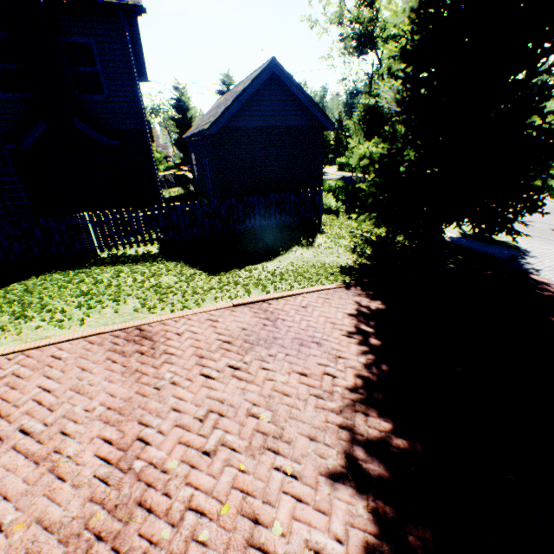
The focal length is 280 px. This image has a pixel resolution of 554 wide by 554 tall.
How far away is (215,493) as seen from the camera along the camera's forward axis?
2.79m

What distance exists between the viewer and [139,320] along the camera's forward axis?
18.3 ft

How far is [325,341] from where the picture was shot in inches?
203

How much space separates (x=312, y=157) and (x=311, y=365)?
1123 cm

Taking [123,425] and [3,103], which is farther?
[3,103]

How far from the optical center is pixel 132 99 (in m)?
9.86

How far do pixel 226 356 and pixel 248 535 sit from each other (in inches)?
97.7

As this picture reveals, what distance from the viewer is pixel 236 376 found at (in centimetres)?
427

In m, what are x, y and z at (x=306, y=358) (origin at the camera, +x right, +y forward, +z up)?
(0.51, 4.70, -1.39)

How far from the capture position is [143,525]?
2553 millimetres

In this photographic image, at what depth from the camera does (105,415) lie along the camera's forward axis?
363cm

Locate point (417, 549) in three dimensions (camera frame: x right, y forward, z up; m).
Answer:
(1.24, 2.44, -2.40)

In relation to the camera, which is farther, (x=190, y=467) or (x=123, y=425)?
(x=123, y=425)

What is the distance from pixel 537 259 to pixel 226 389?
12.3 metres

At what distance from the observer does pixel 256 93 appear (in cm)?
1125

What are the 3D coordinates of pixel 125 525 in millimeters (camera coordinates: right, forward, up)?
(-1392, 2553, -2293)

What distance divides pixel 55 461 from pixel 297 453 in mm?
2698

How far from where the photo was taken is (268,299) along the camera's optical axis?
6516mm

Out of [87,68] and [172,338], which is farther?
[87,68]

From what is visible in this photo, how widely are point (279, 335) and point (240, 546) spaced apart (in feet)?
10.3

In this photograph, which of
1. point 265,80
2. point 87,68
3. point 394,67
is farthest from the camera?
point 265,80

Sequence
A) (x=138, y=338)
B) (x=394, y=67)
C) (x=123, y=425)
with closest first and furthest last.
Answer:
(x=123, y=425) < (x=138, y=338) < (x=394, y=67)

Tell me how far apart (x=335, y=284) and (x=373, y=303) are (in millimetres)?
1175
